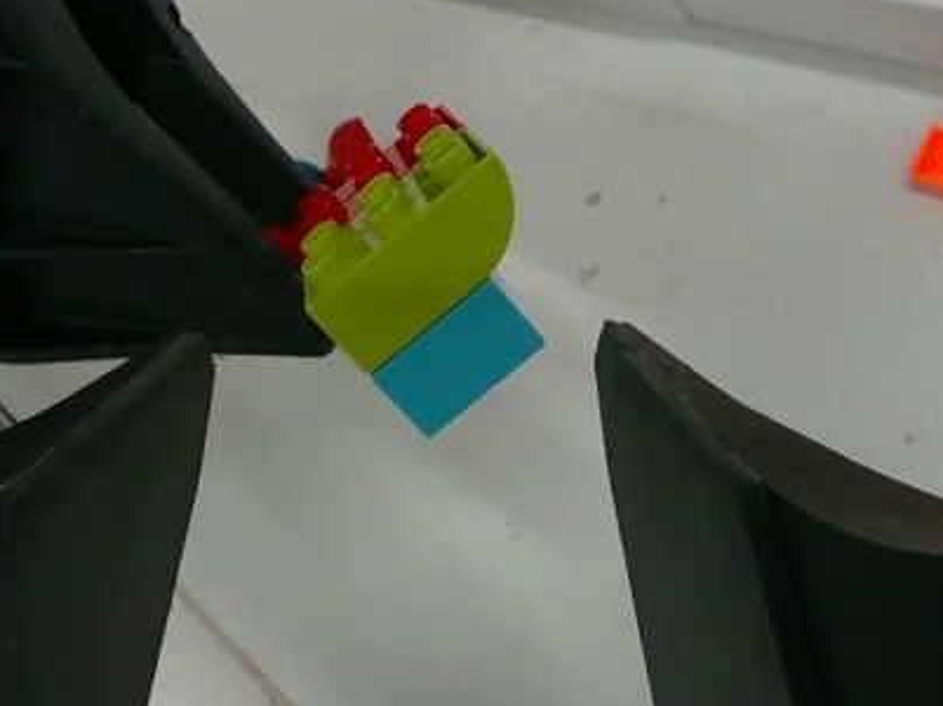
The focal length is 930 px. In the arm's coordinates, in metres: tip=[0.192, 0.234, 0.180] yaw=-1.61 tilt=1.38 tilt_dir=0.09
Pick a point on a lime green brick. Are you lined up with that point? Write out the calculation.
Lime green brick: at (375, 302)
Going straight down, the gripper lands at: (717, 498)
Error right in the image ≈ -0.020 m
Error up in the image ≈ 0.018 m
Image right, in the arm's axes = (cos(yaw), sin(yaw)) = (cos(-1.61), sin(-1.61)) = (-0.039, -0.999)
Image up, in the arm's axes = (-sin(yaw), cos(yaw)) = (0.999, -0.039)
Move = error right × image right + error up × image up = -0.020 × (-0.039, -0.999) + 0.018 × (0.999, -0.039) = (0.019, 0.019) m
New position = tip + move = (0.192, 0.234) + (0.019, 0.019) = (0.211, 0.253) m
Distance to move = √(0.019² + 0.019²) = 0.027 m
Lined up (within 0.02 m)? 0.027 ≥ 0.02, so no
